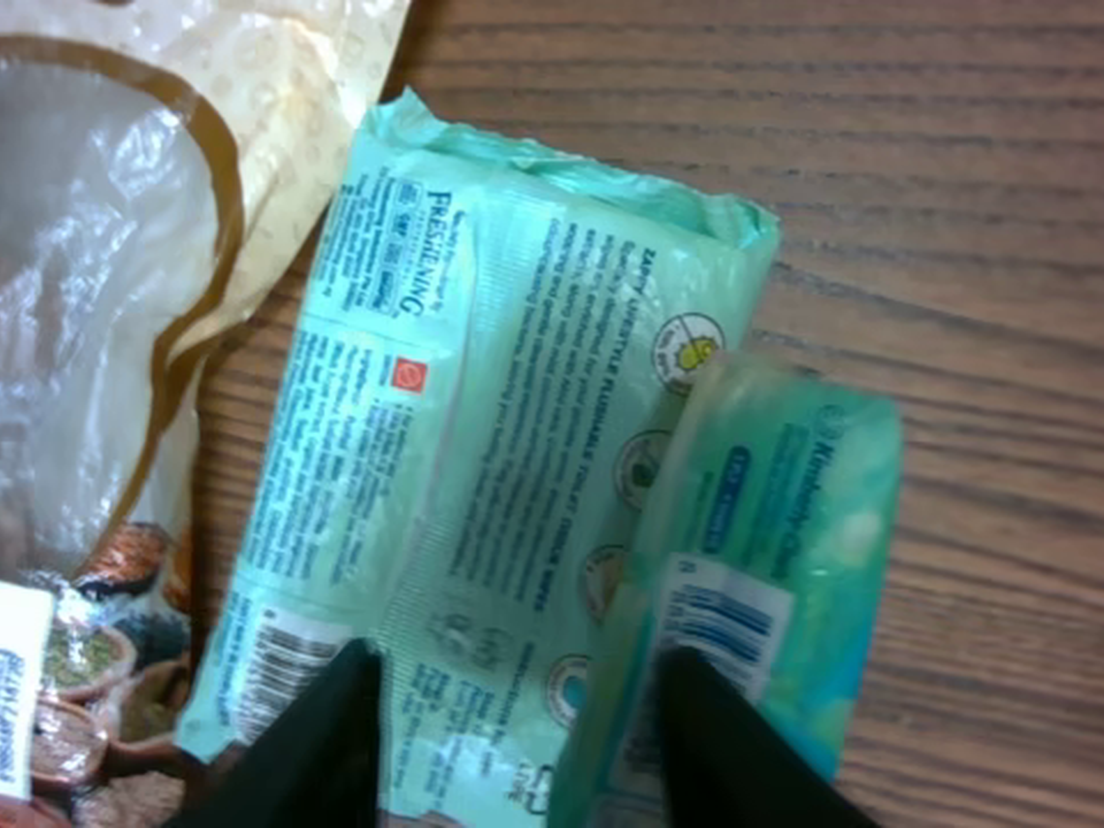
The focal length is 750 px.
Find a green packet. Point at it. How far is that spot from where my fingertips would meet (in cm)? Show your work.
Where the fingertips would meet: pixel (541, 684), depth ≈ 9.5 cm
Green packet: pixel (757, 564), depth ≈ 8.8 cm
Forward = object depth - fingertip depth = 8.8 - 9.5 = -0.7 cm
Right of the fingertips ≈ 2.6 cm
Down from the fingertips ≈ -1.7 cm
Straight-line distance = √(forward² + right² + down²) = √((-0.7)² + 2.6² + (-1.7)²) = 3.2 cm
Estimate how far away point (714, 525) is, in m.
0.091
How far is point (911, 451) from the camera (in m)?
0.139
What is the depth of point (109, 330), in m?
0.127
